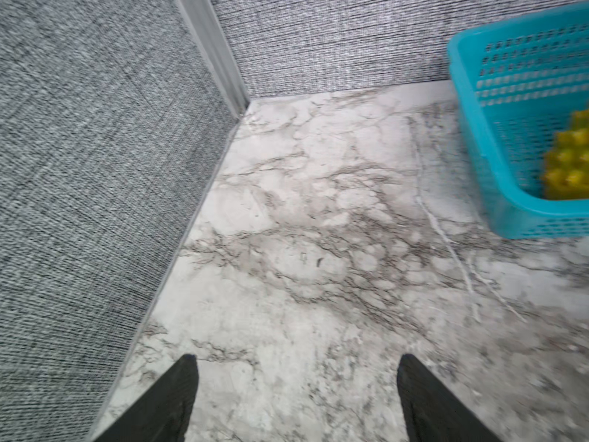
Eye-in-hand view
How much distance separates the camera from the point at (299, 182)? Use cm. 39.4
Measure the point at (348, 372) to the point at (357, 295), straight line. Use cm. 7.7
How far back from the lens is the point at (115, 331)? Use cm. 38.2
Which is the closer of the two, the point at (129, 54) or the point at (357, 295)? point at (357, 295)
Estimate, in the real 3D scene, the distance from the point at (305, 123) to the point at (129, 54). Use cm. 30.0
I want to know how far the point at (348, 372) is from the camera. Use cm. 25.3
What is the distance between the camera and the point at (305, 123)? Use cm. 46.3
How far off is the point at (273, 174) from whoever took this picture? Use cm. 41.6
